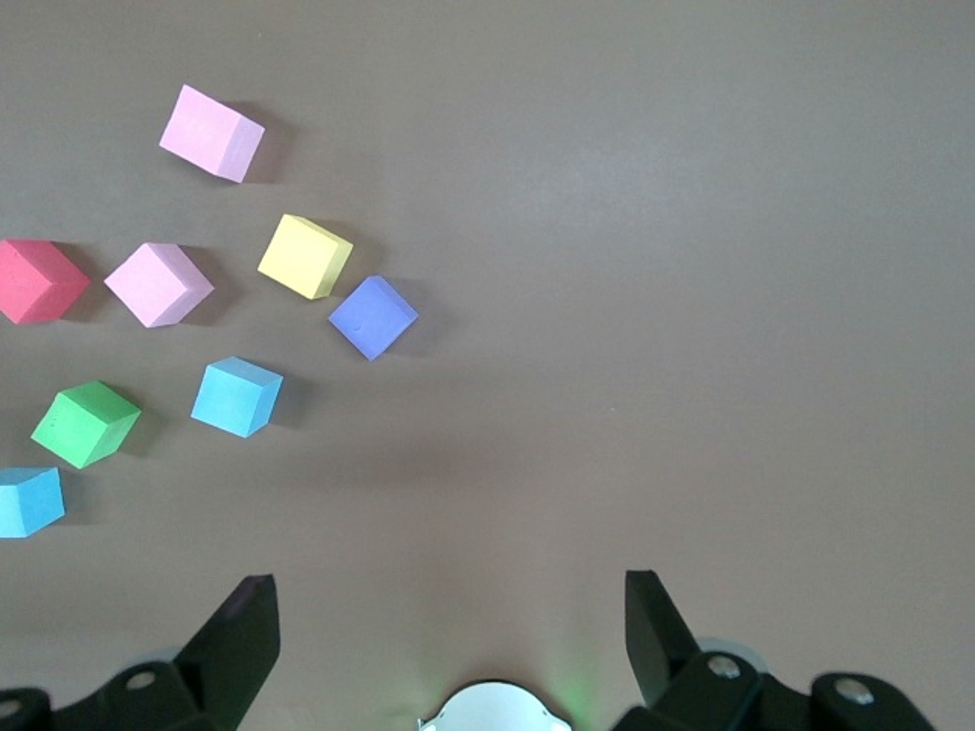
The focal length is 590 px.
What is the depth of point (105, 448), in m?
0.640
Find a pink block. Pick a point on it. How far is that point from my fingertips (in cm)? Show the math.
Where the fingertips would meet: at (452, 582), depth: about 16.4 cm
Pink block: at (210, 136), depth: about 55.6 cm
Ahead = object depth - fingertip depth = 55.6 - 16.4 = 39.2 cm
Right of the fingertips: about -25.5 cm
Down from the fingertips: about -28.0 cm
Total distance = sqrt(ahead^2 + right^2 + down^2) = sqrt(39.2^2 + (-25.5)^2 + (-28.0)^2) = 54.5 cm
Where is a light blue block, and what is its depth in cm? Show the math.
Position in the image: (238, 389)
Opposite edges: (202, 384), (272, 409)
Size in pixels = sqrt((272 - 202)^2 + (409 - 384)^2) = 74 px
Physical size: about 7.6 cm
Distance from the camera = focal length * physical size / size in pixels = 590 * 7.6 / 74 = 60.6 cm
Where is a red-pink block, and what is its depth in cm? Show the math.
Position in the image: (41, 282)
Opposite edges: (44, 241), (44, 320)
Size in pixels = 320 - 241 = 79 px
Physical size: about 8.4 cm
Distance from the camera = focal length * physical size / size in pixels = 590 * 8.4 / 79 = 62.7 cm
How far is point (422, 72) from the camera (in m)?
0.597
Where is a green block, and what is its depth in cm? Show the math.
Position in the image: (86, 425)
Opposite edges: (64, 458), (109, 389)
Size in pixels = sqrt((109 - 64)^2 + (458 - 389)^2) = 82 px
Physical size: about 8.3 cm
Distance from the camera = focal length * physical size / size in pixels = 590 * 8.3 / 82 = 59.7 cm
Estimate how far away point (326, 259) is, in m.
0.573
